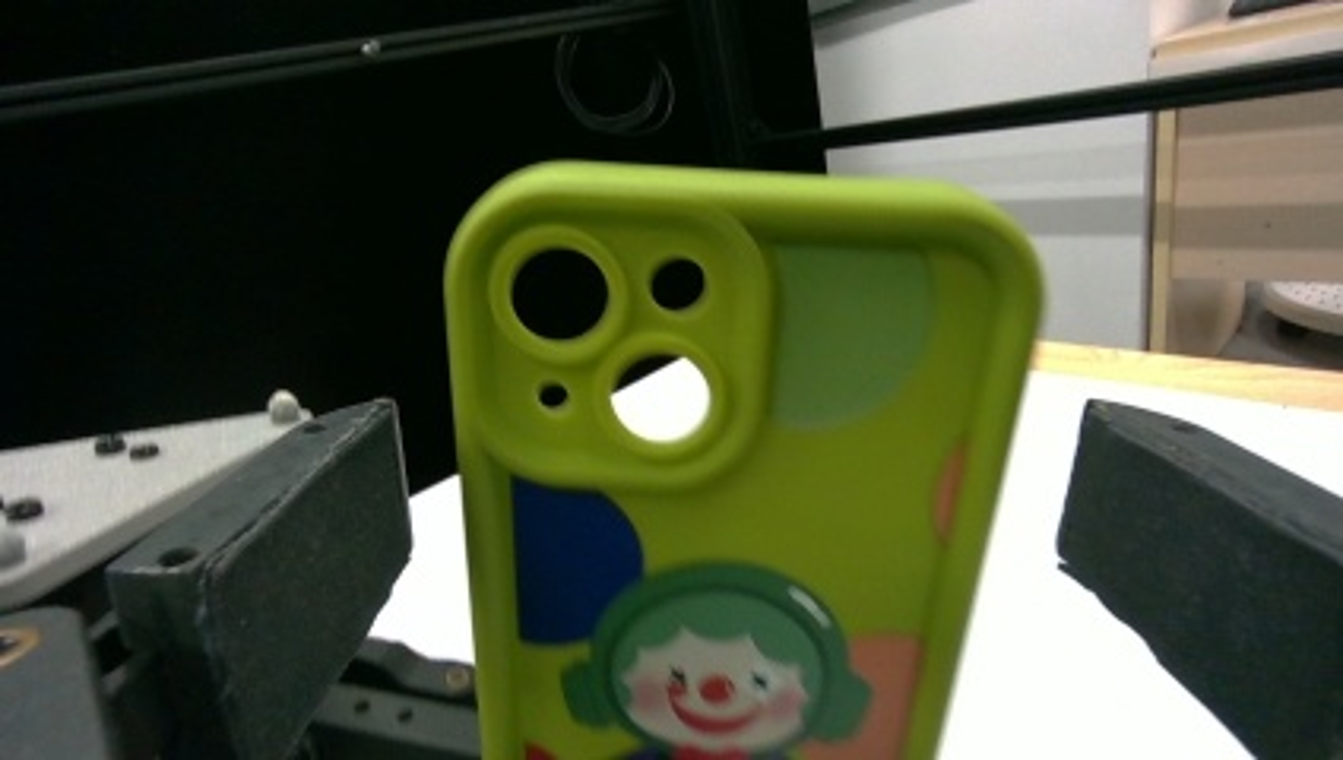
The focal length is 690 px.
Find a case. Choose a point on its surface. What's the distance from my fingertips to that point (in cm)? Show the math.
Where the fingertips would meet: at (724, 419), depth ~ 11.2 cm
Case: at (745, 476), depth ~ 8.1 cm
Forward = object depth - fingertip depth = 8.1 - 11.2 = -3.1 cm
Right of the fingertips ~ 0.0 cm
Down from the fingertips ~ 0.5 cm
Straight-line distance = sqrt(forward**2 + right**2 + down**2) = sqrt((-3.1)**2 + 0.0**2 + 0.5**2) = 3.1 cm
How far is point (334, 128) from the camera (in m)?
1.199
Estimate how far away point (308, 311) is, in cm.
121.9
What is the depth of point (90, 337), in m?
1.043
